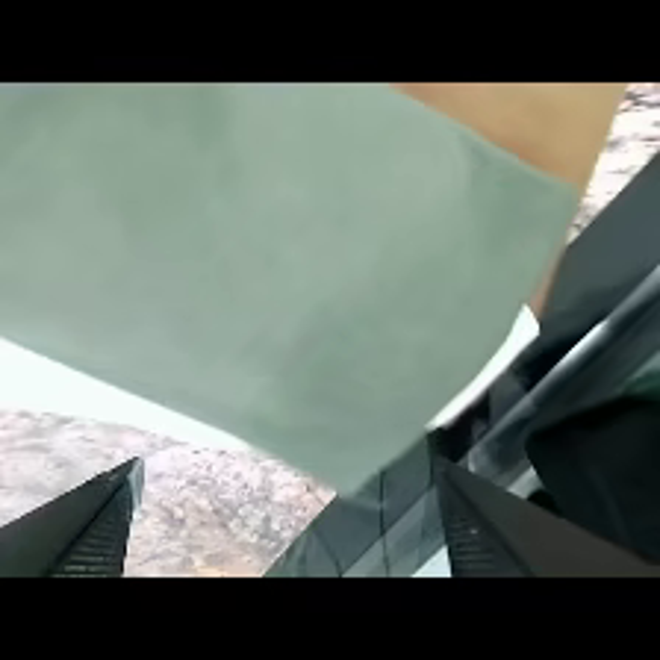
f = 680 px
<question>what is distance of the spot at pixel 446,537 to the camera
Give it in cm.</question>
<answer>Looks like 18.4 cm.</answer>
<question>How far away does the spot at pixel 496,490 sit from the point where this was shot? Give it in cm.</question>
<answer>The spot at pixel 496,490 sits about 16.8 cm away.</answer>
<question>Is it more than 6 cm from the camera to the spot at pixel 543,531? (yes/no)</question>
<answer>yes</answer>
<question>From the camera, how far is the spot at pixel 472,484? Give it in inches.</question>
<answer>Around 6.8 in.</answer>
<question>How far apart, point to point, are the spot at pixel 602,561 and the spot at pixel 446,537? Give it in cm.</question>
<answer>Approximately 5.8 cm.</answer>
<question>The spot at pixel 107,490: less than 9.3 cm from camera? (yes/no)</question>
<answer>no</answer>
